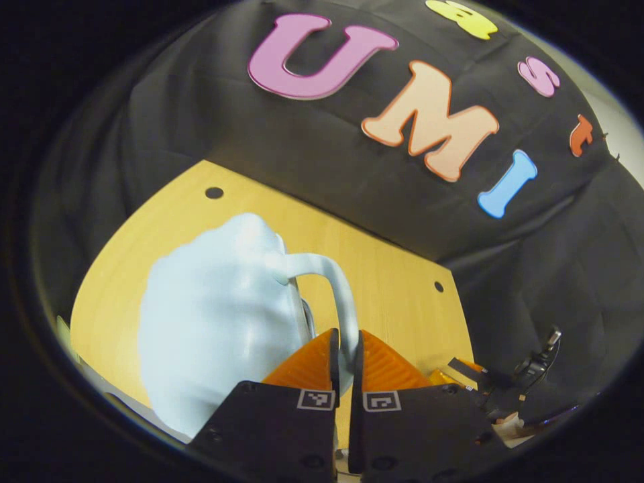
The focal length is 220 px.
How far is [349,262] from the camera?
600 millimetres

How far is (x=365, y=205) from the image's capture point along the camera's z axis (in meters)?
0.64

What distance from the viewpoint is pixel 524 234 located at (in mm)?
575

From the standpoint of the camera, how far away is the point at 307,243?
0.58m

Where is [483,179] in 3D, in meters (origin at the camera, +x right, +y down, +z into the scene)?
(0.485, -0.224, 0.496)

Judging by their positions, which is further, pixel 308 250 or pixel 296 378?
pixel 308 250

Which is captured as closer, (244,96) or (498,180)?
(244,96)

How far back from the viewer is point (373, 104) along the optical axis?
395 mm

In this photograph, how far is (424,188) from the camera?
55.6 centimetres

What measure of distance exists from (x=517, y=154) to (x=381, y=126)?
17.89 inches

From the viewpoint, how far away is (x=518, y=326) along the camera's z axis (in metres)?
0.51

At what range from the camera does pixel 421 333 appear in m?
0.52

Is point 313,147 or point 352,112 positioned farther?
point 313,147

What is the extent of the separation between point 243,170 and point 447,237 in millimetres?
745

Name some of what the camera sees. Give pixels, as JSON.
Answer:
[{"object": "pale blue suitcase", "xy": [217, 315]}]

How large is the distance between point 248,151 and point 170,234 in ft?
1.12

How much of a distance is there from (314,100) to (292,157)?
194mm

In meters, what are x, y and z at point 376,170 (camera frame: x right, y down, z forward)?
(0.143, -0.222, 0.539)
